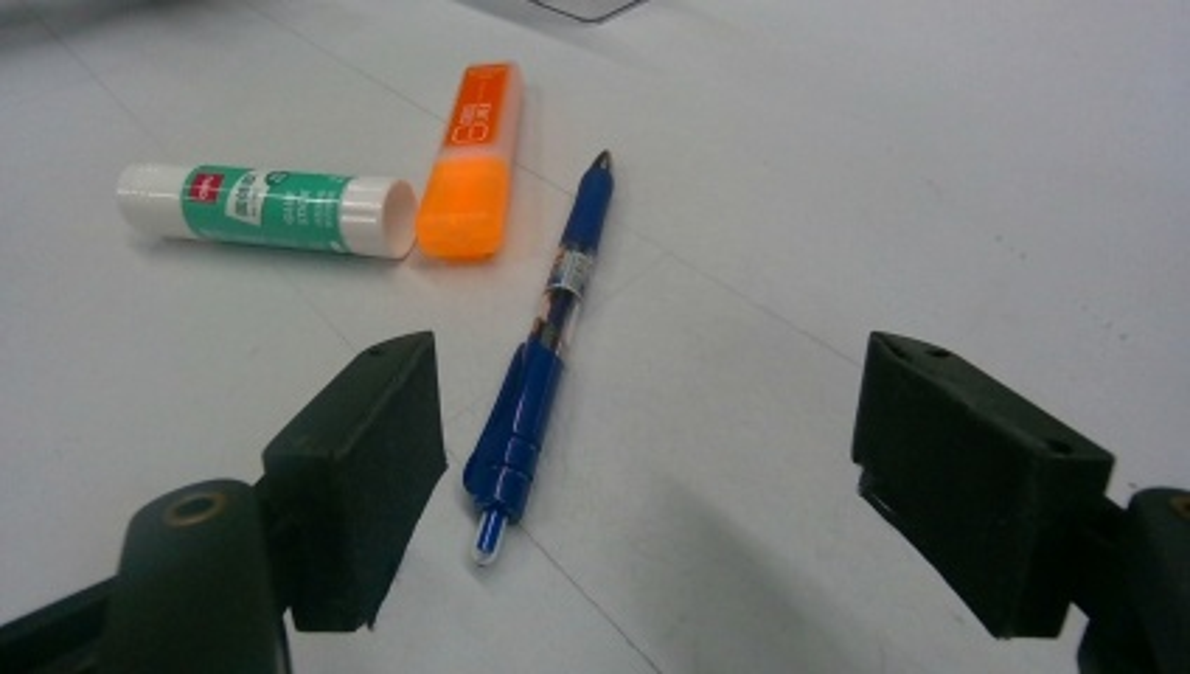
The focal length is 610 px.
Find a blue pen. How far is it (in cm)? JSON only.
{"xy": [498, 473], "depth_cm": 13.9}
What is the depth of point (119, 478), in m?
0.156
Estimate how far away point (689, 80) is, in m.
0.265
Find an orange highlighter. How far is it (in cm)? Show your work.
Pixel: (464, 200)
Endpoints: (439, 153), (511, 166)
Size in pixels = √((511 − 439)² + (166 − 153)²) = 73 px
Actual size ≈ 2.5 cm
Distance from the camera = focal length × actual size / size in pixels = 610 × 2.5 / 73 = 20.9 cm
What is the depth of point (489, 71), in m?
0.250
